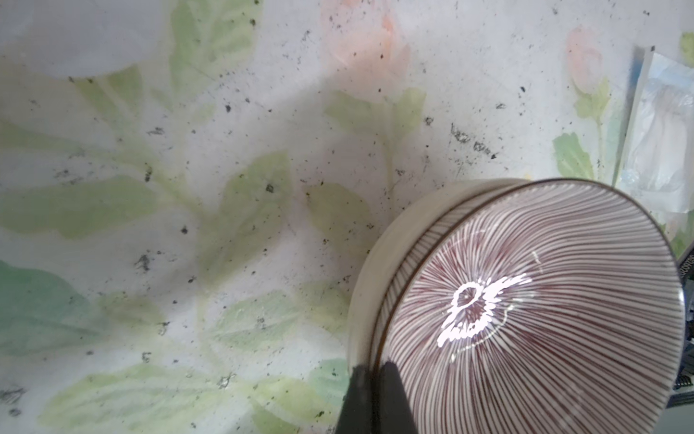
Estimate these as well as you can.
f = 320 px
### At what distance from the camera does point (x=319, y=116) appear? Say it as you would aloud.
one hundred forty-four millimetres

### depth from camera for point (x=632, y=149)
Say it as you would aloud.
two hundred twenty millimetres

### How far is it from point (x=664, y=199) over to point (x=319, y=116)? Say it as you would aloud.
two hundred ninety-nine millimetres

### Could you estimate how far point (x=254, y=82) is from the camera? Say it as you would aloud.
one hundred thirty-three millimetres

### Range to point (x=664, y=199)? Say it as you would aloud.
two hundred forty-eight millimetres

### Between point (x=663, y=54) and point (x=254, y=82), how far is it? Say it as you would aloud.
three hundred twelve millimetres

